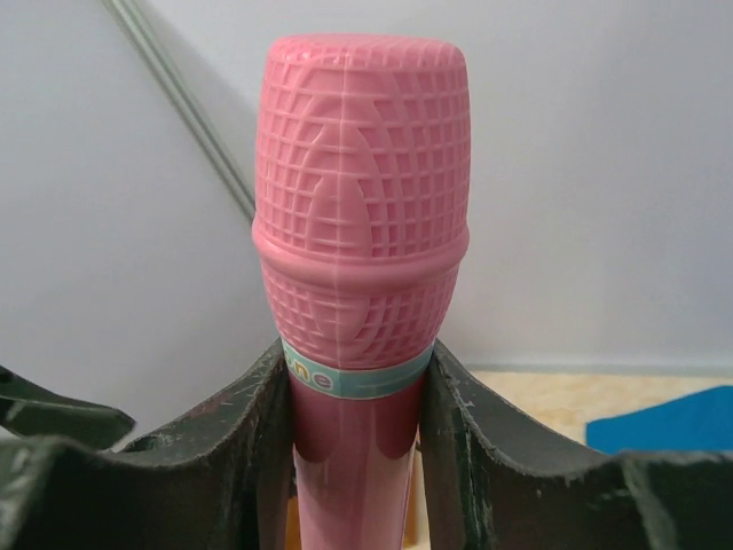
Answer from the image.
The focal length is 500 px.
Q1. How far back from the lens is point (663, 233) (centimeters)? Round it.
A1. Point (663, 233) sits about 56 centimeters away.

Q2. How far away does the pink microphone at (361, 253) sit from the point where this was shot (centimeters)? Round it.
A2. Depth: 9 centimeters.

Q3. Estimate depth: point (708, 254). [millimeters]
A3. Roughly 543 millimeters.

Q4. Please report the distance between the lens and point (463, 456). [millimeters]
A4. I'd say 80 millimeters.

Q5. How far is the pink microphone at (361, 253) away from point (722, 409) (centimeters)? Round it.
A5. Just about 59 centimeters.

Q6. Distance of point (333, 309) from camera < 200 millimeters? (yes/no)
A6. Yes

